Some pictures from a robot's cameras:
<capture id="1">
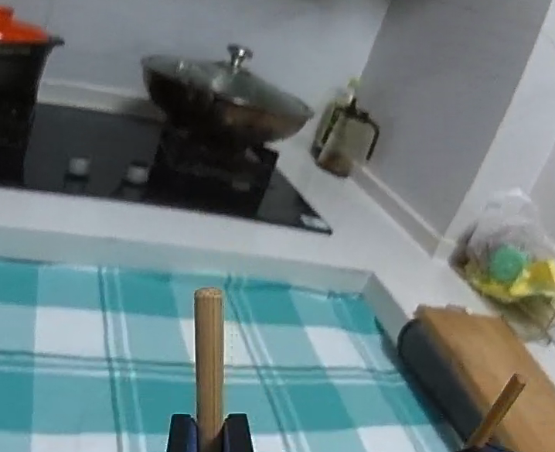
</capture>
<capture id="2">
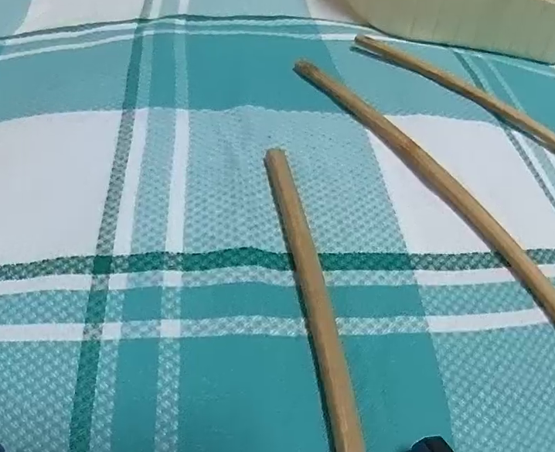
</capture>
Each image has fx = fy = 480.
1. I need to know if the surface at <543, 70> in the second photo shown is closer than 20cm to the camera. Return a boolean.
False
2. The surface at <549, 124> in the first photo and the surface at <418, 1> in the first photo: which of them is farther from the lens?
The surface at <418, 1> in the first photo.
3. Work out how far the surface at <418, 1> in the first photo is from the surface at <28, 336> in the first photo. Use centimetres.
Around 108.4cm.
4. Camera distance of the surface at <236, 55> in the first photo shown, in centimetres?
Around 81.2cm.
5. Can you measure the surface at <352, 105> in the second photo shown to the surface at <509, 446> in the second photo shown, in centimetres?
Around 14.1cm.
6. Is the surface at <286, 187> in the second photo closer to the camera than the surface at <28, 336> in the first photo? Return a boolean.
True
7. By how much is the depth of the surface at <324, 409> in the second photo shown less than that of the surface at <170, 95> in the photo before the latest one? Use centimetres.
62.6cm.
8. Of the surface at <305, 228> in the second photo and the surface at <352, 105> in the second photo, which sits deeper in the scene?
The surface at <352, 105> in the second photo.
